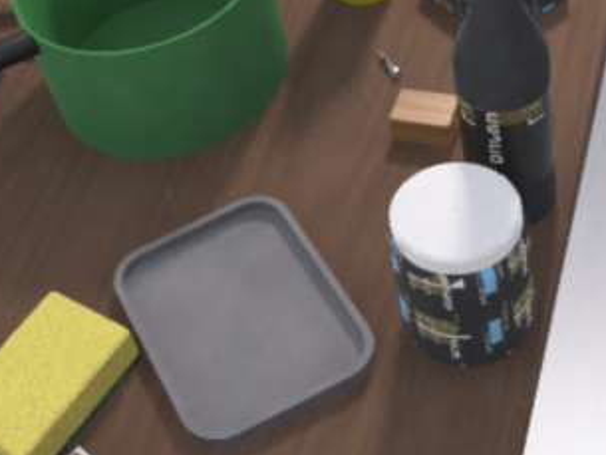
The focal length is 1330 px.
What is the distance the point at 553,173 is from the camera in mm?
912

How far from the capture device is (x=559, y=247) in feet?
2.997

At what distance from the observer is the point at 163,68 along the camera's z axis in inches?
37.57

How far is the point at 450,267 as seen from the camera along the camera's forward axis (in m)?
0.786

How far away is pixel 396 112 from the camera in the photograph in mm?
986

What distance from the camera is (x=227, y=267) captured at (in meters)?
0.944

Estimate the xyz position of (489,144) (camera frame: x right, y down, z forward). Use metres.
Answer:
(0.119, -0.054, 0.867)

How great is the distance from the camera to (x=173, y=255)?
95.9cm

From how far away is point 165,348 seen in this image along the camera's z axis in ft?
2.978

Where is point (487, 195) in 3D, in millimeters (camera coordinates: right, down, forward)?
(110, -19, 807)
